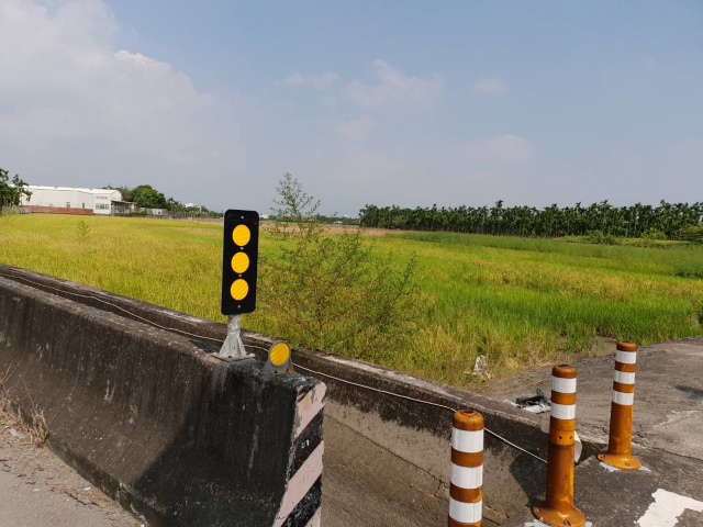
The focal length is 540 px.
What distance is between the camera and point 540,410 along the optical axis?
4469mm

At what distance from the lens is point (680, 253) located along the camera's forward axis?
115 ft

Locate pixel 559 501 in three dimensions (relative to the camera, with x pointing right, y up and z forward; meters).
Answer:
(0.98, -1.12, 2.51)

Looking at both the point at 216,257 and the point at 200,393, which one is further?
the point at 216,257

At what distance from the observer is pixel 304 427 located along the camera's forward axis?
2.40 meters

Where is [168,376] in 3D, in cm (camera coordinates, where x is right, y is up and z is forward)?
(-108, -67, 317)

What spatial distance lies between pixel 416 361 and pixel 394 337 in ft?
1.16

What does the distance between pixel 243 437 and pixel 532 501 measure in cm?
147

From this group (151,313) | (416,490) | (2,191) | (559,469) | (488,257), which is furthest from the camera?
(2,191)

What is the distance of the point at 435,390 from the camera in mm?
3357

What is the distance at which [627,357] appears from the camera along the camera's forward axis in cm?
313

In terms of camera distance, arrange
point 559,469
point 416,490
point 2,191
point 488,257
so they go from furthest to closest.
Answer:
1. point 2,191
2. point 488,257
3. point 416,490
4. point 559,469

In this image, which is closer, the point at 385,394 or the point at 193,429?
the point at 193,429

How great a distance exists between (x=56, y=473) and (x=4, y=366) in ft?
6.28

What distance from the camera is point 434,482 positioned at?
326cm

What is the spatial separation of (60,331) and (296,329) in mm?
1975

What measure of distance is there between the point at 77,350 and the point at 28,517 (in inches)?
54.6

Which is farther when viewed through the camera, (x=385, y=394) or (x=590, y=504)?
(x=385, y=394)

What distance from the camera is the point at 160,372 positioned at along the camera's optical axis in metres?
3.22

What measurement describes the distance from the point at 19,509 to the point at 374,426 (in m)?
2.10

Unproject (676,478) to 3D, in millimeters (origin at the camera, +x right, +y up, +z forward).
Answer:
(1783, -1180, 2941)

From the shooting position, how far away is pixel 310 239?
16.5 ft

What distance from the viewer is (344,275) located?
200 inches
